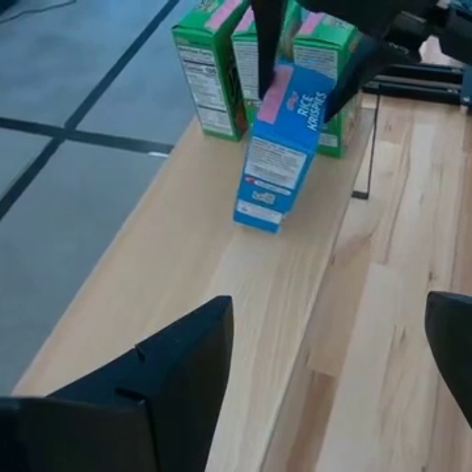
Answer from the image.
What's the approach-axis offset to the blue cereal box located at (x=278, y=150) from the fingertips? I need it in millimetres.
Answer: 188 millimeters
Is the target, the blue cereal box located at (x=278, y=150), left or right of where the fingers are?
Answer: Left
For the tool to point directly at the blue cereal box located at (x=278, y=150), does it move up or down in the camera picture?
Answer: Up
